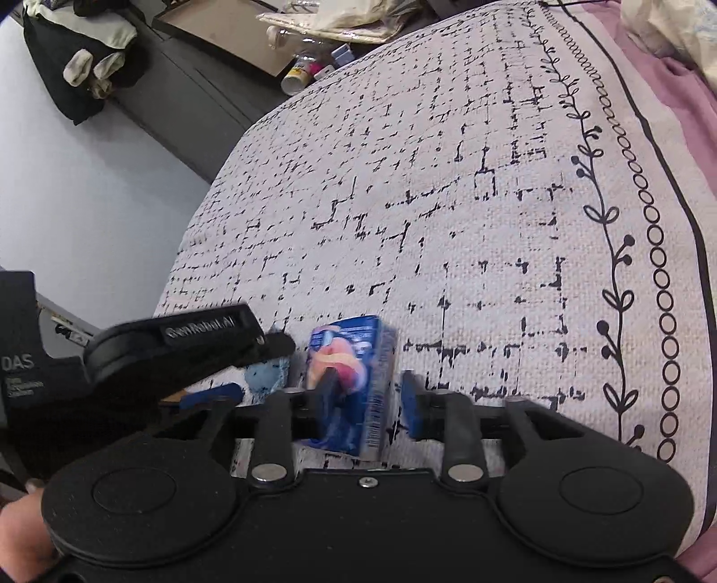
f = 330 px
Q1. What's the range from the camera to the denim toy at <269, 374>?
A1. 8.4 inches.

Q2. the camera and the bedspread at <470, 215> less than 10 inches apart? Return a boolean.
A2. true

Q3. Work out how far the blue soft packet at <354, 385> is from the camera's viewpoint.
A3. 5.6 inches, roughly.

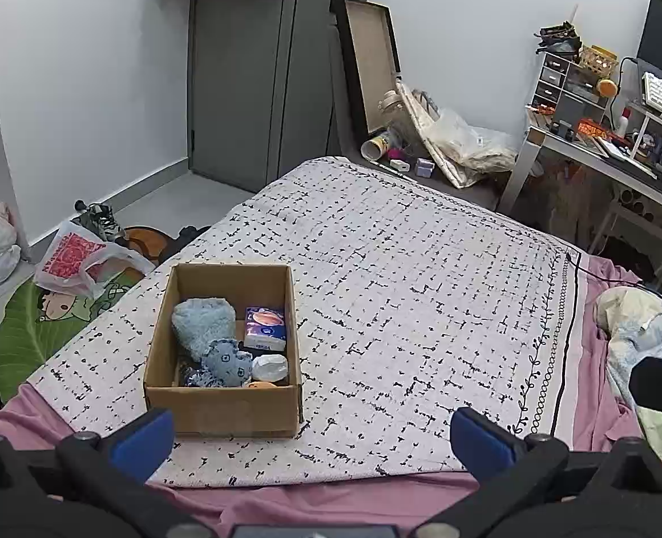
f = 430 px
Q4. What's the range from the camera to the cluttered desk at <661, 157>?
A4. 37.3 inches.

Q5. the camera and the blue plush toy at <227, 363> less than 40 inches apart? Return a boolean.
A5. true

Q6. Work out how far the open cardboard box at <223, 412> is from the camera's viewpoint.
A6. 15.7 inches, roughly.

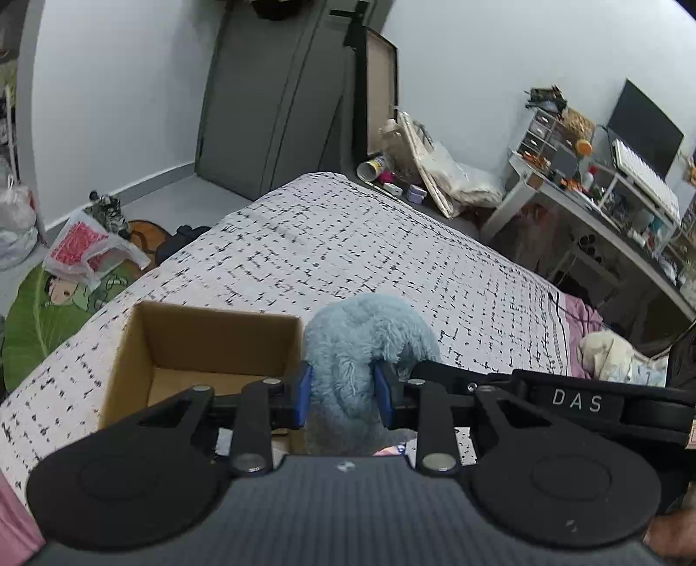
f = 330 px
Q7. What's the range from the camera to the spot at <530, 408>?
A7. 3.1 inches.

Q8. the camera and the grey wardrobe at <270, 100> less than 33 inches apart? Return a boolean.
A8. false

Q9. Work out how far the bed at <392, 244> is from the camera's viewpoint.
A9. 24.1 inches, roughly.

